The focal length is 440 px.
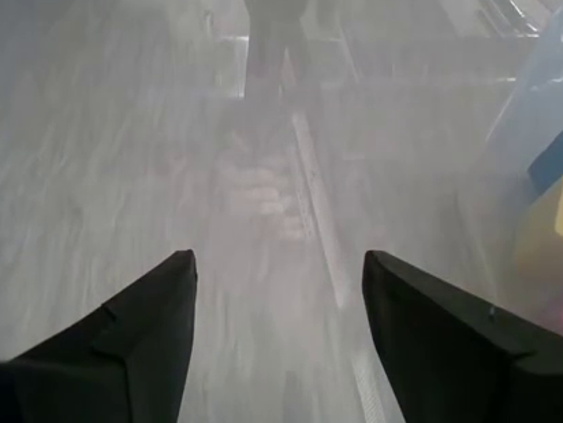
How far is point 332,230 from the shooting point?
0.627ft

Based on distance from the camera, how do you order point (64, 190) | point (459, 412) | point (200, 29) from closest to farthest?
point (459, 412) → point (64, 190) → point (200, 29)

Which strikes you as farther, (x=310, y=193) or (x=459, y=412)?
(x=310, y=193)

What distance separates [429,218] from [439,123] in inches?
2.36

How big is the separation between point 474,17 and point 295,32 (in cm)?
11.8

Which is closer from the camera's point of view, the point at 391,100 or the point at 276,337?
the point at 276,337

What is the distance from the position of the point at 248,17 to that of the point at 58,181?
15.3cm

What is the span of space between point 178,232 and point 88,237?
3.7cm

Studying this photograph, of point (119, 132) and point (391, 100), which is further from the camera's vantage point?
point (391, 100)

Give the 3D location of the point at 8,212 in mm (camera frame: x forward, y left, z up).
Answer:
(175, 114, -1)

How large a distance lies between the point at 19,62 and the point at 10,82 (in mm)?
16

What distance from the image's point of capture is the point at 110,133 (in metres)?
0.20

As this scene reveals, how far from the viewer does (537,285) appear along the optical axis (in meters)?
0.18

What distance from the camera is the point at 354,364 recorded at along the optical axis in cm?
16.2

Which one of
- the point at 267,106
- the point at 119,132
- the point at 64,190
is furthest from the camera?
the point at 267,106

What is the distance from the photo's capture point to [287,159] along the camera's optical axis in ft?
0.69

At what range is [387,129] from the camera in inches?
8.95

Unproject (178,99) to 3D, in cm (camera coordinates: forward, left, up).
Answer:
(22.2, 5.3, 5.7)

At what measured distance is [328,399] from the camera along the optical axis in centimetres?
15.4

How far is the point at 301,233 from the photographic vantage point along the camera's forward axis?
188 millimetres

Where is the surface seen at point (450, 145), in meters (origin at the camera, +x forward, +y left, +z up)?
(0.227, -0.082, 0.032)

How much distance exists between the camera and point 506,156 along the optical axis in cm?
22.6
